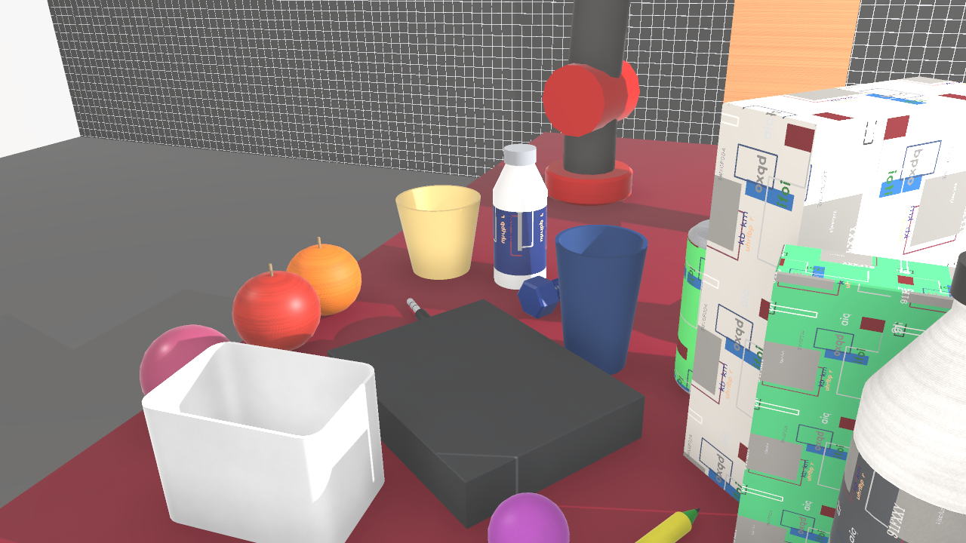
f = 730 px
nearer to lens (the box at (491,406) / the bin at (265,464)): the bin
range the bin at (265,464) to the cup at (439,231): 1.2 ft
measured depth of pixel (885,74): 10.2 ft
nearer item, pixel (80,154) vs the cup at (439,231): the cup at (439,231)
